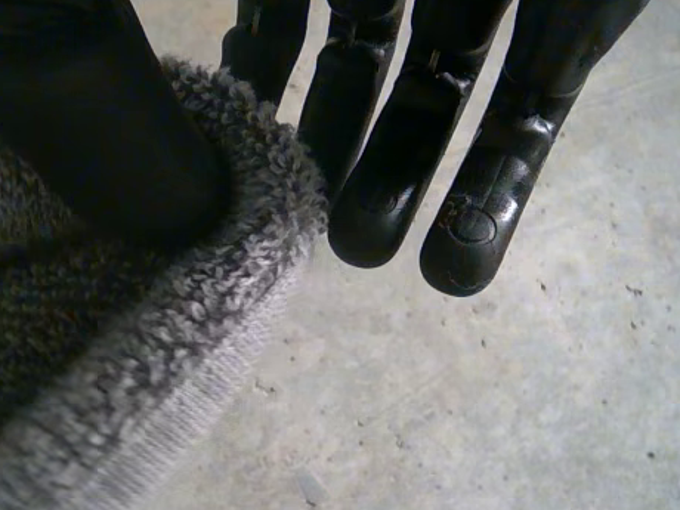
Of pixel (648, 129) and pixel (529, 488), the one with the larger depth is pixel (648, 129).
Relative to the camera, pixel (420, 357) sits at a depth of 27.5 inches.
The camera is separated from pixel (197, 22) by 31.2 inches.
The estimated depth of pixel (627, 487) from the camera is 27.9 inches.
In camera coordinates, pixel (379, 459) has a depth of 25.3 inches.
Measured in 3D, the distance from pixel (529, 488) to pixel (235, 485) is 13.3 inches.
